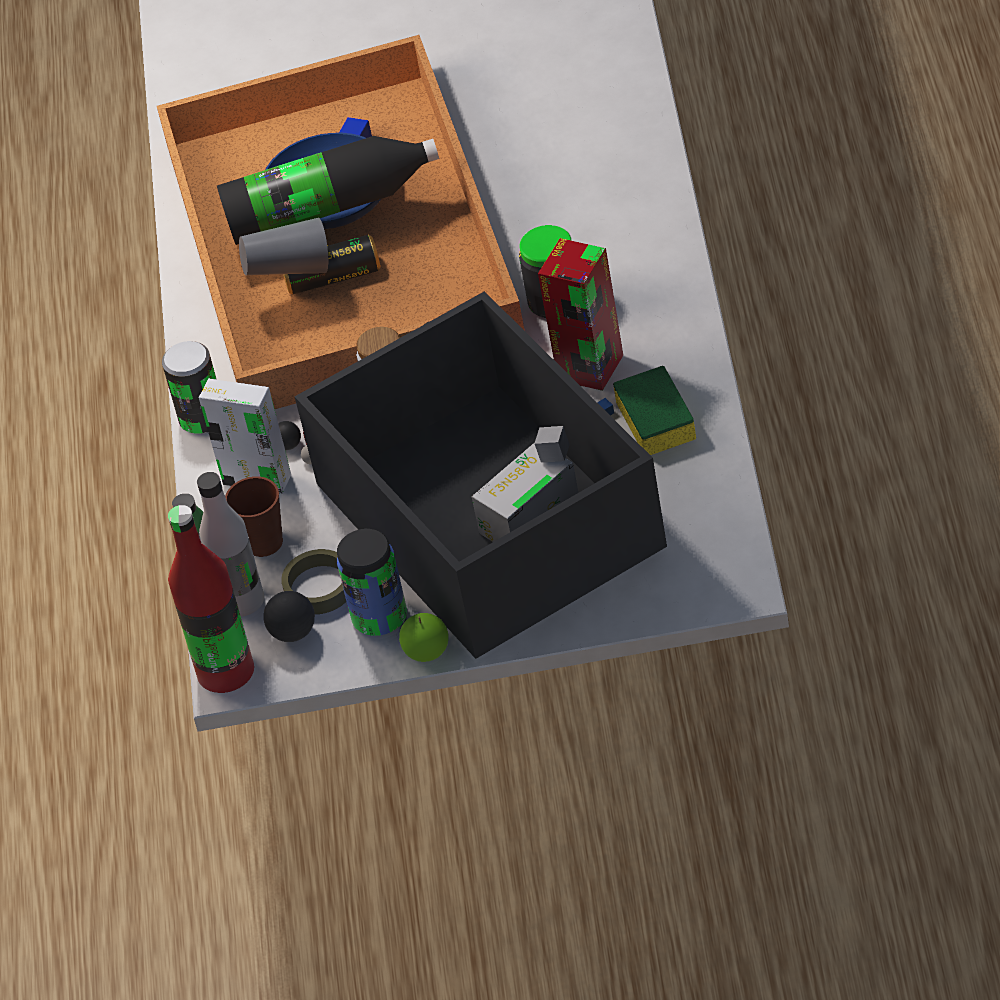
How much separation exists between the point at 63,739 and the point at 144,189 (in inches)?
48.13

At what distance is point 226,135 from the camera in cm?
580.5

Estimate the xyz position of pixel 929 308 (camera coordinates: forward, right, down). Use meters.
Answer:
(6.339, 0.692, -0.308)

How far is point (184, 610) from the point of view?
4.962 meters

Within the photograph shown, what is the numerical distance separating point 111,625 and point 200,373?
905mm

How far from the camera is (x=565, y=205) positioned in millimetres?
5605

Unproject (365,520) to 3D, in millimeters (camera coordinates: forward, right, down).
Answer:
(5177, -177, 27)

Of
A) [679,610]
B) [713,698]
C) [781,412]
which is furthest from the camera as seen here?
[781,412]

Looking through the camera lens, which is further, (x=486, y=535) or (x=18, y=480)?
(x=18, y=480)

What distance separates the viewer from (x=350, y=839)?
5.764m

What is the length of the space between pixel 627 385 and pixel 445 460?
0.265m

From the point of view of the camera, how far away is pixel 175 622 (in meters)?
6.103

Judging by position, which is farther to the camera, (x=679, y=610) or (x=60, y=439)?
(x=60, y=439)

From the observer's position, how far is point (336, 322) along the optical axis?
5503mm

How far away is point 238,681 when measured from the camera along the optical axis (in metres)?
5.063

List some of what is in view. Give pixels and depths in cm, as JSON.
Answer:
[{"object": "cube", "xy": [552, 444], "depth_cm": 513.2}, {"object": "bottle", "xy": [207, 609], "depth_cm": 495.3}]

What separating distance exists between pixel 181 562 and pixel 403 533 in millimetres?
306

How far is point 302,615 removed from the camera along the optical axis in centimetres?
507.1
